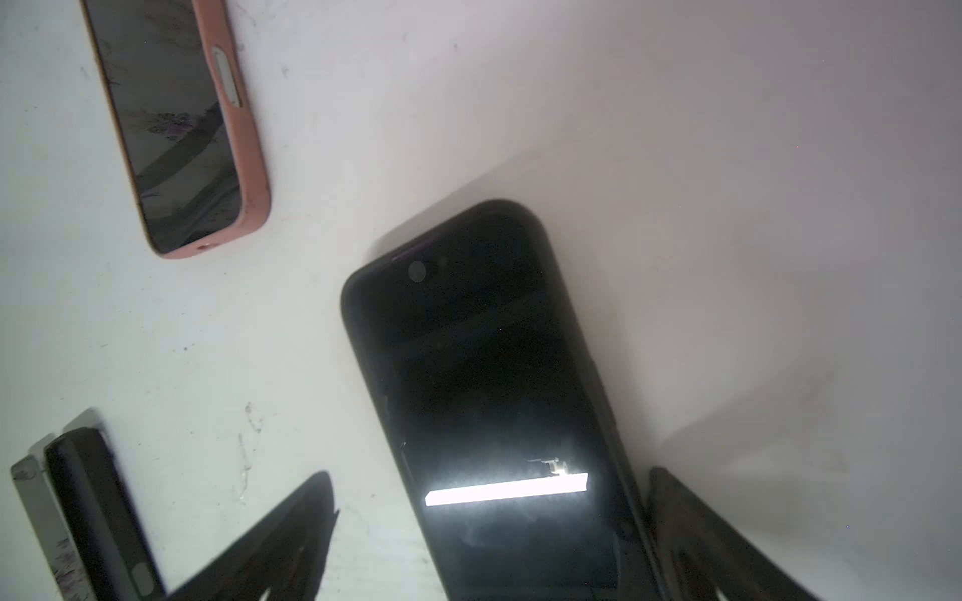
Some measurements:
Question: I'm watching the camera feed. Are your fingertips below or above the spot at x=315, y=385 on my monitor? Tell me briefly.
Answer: In the picture, the fingertips are below the spot at x=315, y=385.

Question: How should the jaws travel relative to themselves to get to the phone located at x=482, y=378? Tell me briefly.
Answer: Looks like 0.001m left, 0.023m up and 0.018m forward.

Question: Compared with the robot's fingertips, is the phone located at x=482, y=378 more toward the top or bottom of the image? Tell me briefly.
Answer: The phone located at x=482, y=378 is closer to the top edge than the robot's fingertips.

